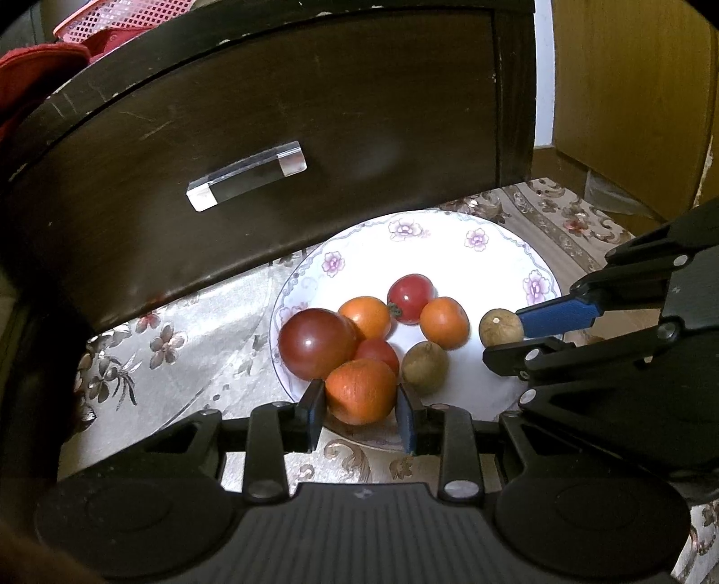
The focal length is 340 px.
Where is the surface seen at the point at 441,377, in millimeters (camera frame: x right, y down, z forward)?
(42, 36, 174)

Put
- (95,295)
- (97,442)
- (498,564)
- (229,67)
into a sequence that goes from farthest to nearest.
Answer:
(95,295), (97,442), (229,67), (498,564)

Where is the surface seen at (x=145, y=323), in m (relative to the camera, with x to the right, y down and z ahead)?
(-0.203, 0.012, 0.267)

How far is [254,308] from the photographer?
0.853 ft

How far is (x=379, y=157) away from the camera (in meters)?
0.252

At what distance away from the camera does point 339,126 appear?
0.225 m

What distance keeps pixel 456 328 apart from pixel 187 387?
0.636 ft

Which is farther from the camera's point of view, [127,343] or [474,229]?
[127,343]

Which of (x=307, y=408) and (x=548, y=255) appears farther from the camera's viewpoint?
(x=548, y=255)

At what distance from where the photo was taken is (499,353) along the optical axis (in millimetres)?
153

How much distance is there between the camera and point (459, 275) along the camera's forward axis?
23.3cm

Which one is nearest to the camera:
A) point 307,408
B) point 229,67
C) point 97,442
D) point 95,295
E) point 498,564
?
point 498,564

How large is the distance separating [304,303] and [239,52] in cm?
18.4

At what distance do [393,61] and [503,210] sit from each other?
0.547 ft

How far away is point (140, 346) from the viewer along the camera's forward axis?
0.835 feet

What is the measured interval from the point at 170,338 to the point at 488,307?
253 mm

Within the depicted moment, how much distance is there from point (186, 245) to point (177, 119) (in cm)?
10.7

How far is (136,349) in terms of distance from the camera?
0.829 feet

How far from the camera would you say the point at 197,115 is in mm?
184

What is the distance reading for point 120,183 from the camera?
7.58 inches

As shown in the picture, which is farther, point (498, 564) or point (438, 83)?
point (438, 83)

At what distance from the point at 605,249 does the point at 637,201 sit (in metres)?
0.525

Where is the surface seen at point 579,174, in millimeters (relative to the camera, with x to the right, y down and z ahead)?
(554, -347, 669)
